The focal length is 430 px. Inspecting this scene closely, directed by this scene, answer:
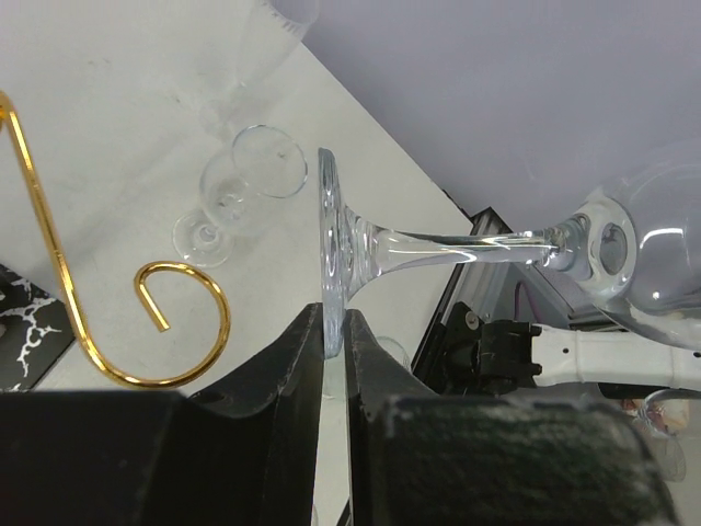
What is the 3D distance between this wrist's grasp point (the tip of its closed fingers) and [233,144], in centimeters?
20.9

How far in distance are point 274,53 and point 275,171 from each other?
6.25 inches

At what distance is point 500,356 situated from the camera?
1.715 ft

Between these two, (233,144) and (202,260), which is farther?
(202,260)

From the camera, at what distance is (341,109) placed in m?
0.65

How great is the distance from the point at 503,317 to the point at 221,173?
56.1 centimetres

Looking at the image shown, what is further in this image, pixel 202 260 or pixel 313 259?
pixel 313 259

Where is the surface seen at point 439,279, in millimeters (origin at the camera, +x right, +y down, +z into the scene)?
(143, 19, 672)

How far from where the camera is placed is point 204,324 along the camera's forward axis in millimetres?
459

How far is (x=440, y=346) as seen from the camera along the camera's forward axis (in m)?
0.62

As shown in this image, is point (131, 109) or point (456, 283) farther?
point (456, 283)

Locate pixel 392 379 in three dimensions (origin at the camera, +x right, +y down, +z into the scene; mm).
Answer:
(9, 22, 84)

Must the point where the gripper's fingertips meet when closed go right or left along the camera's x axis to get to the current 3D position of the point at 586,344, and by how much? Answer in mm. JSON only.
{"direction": "right", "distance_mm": 277}

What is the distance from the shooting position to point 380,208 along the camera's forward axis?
2.110 feet

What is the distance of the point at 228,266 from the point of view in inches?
19.30

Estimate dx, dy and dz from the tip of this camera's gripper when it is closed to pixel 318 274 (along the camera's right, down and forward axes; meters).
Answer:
(-0.033, -0.009, 0.403)

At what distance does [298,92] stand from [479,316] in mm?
441

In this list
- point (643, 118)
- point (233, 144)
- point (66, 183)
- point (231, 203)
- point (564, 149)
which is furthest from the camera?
point (564, 149)

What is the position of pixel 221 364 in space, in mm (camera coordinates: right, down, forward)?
(-135, 103, 458)

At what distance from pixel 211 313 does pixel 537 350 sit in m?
0.38

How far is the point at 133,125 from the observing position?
472 millimetres

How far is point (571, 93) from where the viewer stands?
572mm

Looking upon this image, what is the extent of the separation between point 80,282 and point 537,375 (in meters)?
0.50

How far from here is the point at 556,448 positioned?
0.03m

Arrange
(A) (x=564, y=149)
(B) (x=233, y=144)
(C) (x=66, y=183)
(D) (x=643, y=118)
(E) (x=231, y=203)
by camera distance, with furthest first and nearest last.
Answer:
1. (A) (x=564, y=149)
2. (D) (x=643, y=118)
3. (C) (x=66, y=183)
4. (E) (x=231, y=203)
5. (B) (x=233, y=144)

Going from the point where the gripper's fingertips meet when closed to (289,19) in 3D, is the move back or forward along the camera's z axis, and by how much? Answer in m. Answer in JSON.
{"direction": "forward", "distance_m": 0.222}

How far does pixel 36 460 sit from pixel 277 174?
12.42 inches
